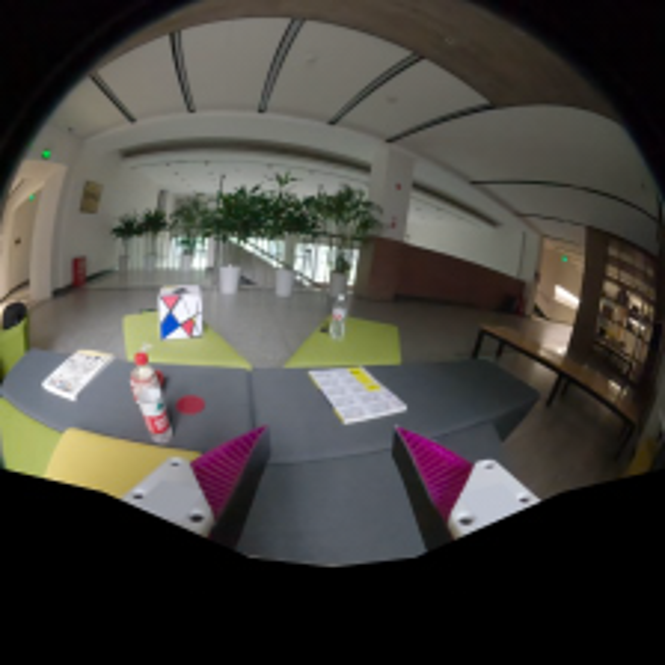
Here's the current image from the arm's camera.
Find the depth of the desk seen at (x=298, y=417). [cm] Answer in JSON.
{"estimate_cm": 71.9}
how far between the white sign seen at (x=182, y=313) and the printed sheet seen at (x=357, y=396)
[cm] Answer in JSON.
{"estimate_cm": 83.5}
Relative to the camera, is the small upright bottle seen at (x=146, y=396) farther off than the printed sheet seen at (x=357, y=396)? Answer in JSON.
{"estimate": false}
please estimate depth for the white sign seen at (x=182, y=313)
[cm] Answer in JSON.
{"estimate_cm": 102.8}
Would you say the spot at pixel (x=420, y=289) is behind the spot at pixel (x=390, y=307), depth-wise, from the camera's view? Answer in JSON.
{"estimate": true}
